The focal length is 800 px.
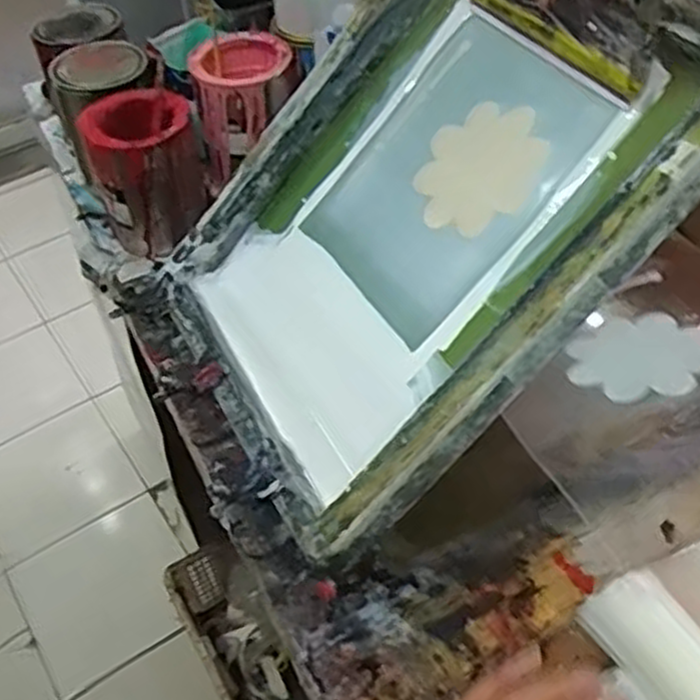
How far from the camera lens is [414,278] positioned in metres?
0.642

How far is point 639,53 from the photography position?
53.9 centimetres

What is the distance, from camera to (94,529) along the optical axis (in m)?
1.593

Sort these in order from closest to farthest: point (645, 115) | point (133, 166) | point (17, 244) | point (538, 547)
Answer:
point (645, 115) → point (538, 547) → point (133, 166) → point (17, 244)

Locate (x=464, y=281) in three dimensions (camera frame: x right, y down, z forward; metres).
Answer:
(0.087, -0.052, 0.611)

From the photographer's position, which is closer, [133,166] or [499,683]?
[499,683]

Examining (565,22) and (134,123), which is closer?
(565,22)

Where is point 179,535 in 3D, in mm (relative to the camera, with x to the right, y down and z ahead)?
(-313, 340, 1474)

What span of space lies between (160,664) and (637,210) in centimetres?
126.9

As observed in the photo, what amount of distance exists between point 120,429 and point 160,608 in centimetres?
53.2

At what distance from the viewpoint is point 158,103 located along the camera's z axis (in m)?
0.856

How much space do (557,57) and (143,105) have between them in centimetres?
45.9

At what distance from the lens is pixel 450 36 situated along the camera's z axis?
0.702 meters

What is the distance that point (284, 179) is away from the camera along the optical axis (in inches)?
29.95

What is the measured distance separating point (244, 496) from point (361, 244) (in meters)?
0.236

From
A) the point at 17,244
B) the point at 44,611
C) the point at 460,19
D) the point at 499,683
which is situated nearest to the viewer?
the point at 499,683

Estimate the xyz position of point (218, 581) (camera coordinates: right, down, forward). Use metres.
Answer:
(-0.227, 0.400, 1.393)

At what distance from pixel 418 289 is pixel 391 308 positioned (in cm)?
2.8

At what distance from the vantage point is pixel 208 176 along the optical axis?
3.104 ft

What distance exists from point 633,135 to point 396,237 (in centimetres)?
19.9

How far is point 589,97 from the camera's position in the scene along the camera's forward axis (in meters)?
0.594

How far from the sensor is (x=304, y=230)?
740 mm

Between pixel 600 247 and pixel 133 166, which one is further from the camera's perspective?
pixel 133 166
